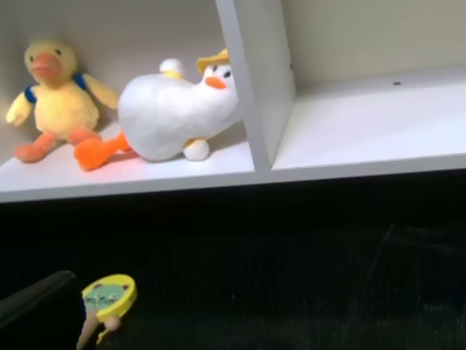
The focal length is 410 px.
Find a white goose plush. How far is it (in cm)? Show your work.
Position in the image: (176, 113)
Edge pixels: (147, 76), (161, 160)
Size in the image = sqrt((161 - 147)**2 + (160 - 76)**2) = 85 px
Real size ~ 7.4 cm
Distance = focal length * real size / size in the image = 410 * 7.4 / 85 = 35.7 cm
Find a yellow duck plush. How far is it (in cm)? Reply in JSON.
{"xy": [68, 114], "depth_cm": 44.1}
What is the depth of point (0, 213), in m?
0.537
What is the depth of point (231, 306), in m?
0.323
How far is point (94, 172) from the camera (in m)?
0.376
